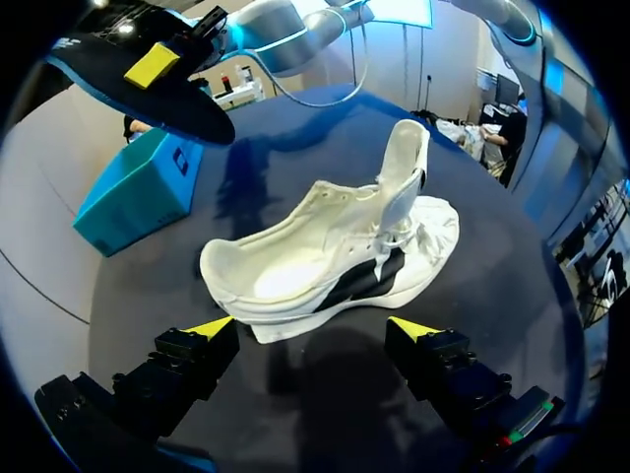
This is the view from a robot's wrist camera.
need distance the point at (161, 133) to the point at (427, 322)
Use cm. Roughly 79.8 cm
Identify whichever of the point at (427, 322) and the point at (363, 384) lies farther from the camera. The point at (427, 322)
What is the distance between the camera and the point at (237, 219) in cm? Roughly 32.5 cm
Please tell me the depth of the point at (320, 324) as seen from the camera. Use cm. Roughly 21.2 cm
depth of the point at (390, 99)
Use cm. Roughly 178.8 cm
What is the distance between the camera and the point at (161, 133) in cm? Roughly 46.7 cm
